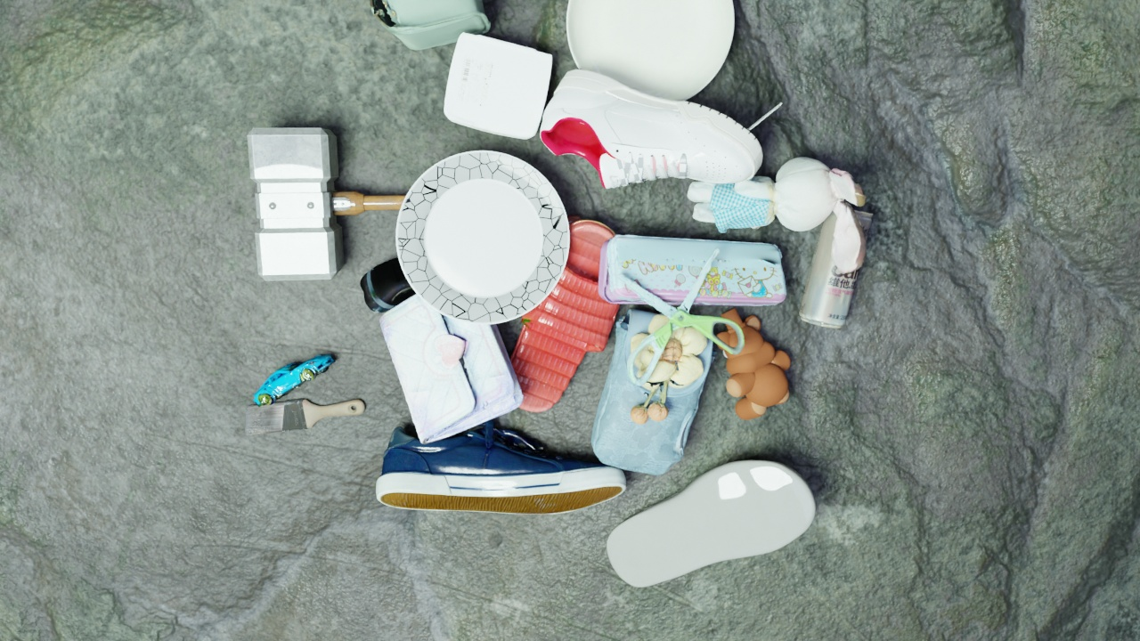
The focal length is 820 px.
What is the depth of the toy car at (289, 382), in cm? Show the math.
Opposite edges: (253, 401), (333, 354)
Actual size parallel to the image plane: about 11.1 cm
Size in the image = sqrt((333 - 253)^2 + (401 - 354)^2) = 93 px
Distance = focal length * actual size / size in the image = 820 * 11.1 / 93 = 97.9 cm
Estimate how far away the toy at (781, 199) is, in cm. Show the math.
Opposite edges: (688, 187), (866, 249)
Actual size parallel to the image plane: about 21.0 cm
Size in the image = sqrt((866 - 688)^2 + (249 - 187)^2) = 188 px
Distance = focal length * actual size / size in the image = 820 * 21.0 / 188 = 91.6 cm
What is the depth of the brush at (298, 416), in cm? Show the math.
Opposite edges: (246, 420), (366, 406)
Actual size parallel to the image plane: about 14.8 cm
Size in the image = sqrt((366 - 246)^2 + (420 - 406)^2) = 121 px
Distance = focal length * actual size / size in the image = 820 * 14.8 / 121 = 100.3 cm
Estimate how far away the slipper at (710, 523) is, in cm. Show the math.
Opposite edges: (606, 548), (811, 492)
Actual size parallel to the image plane: about 26.1 cm
Size in the image = sqrt((811 - 606)^2 + (548 - 492)^2) = 213 px
Distance = focal length * actual size / size in the image = 820 * 26.1 / 213 = 100.5 cm
